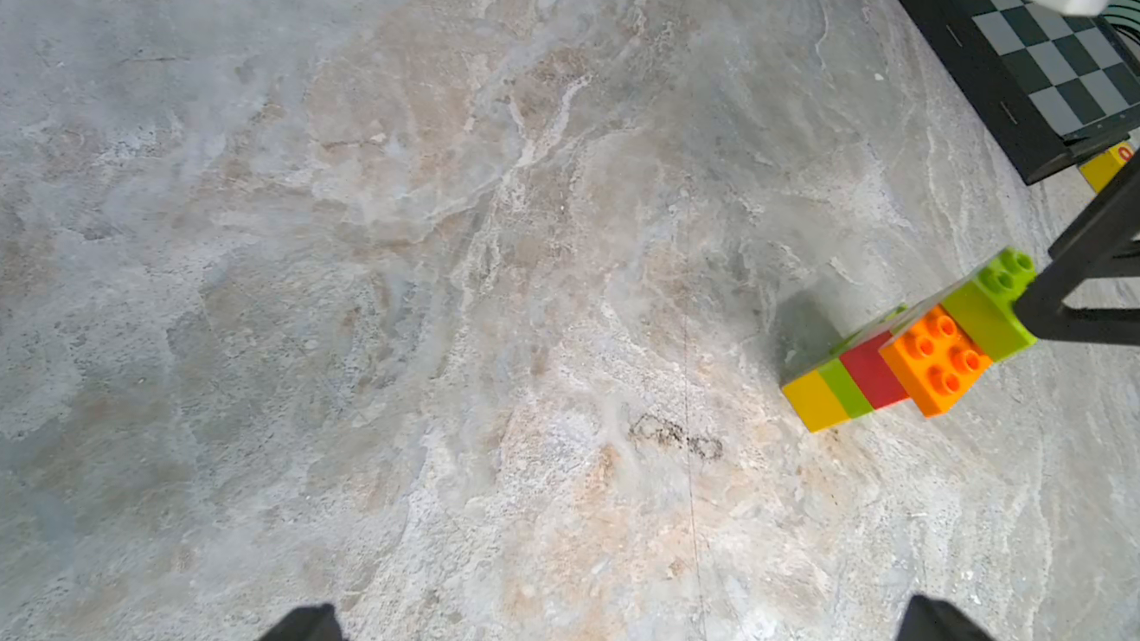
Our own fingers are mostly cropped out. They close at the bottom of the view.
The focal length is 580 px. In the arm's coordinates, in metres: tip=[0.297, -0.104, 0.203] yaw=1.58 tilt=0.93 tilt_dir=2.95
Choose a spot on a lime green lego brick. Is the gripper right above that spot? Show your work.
Lime green lego brick: pixel (983, 300)
Going straight down, the gripper lands at: (504, 598)
Error right in the image ≈ 0.187 m
Error up in the image ≈ 0.111 m
Image right, in the arm's axes = (cos(yaw), sin(yaw)) = (cos(1.58), sin(1.58)) = (-0.009, 1.000)
Image up, in the arm's axes = (-sin(yaw), cos(yaw)) = (-1.000, -0.009)
Move = error right × image right + error up × image up = 0.187 × (-0.009, 1.000) + 0.111 × (-1.000, -0.009) = (-0.113, 0.186) m
Target = tip + move = (0.297, -0.104) + (-0.113, 0.186) = (0.184, 0.082) m
Distance to move = √((-0.113)² + 0.186²) = 0.218 m
Lined up (within 0.02 m)? 0.218 ≥ 0.02, so no
